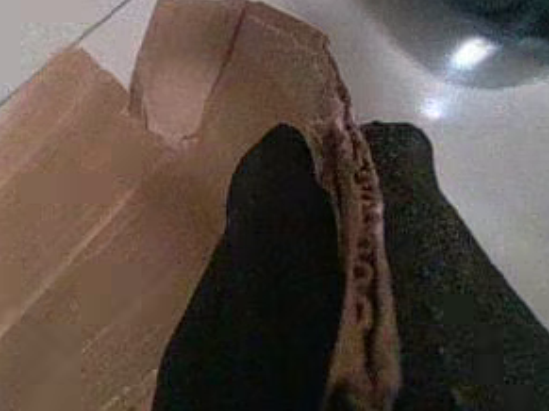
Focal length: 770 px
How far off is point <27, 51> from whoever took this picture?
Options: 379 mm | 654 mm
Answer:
654 mm
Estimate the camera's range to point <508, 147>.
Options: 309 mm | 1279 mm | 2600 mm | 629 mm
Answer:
629 mm
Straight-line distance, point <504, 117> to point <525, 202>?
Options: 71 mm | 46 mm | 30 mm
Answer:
71 mm
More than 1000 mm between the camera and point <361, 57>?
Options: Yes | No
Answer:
No
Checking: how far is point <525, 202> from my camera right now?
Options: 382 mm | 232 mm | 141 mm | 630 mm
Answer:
630 mm
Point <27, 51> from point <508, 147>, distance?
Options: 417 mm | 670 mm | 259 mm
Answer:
417 mm
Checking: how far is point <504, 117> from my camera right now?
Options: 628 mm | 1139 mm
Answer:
628 mm
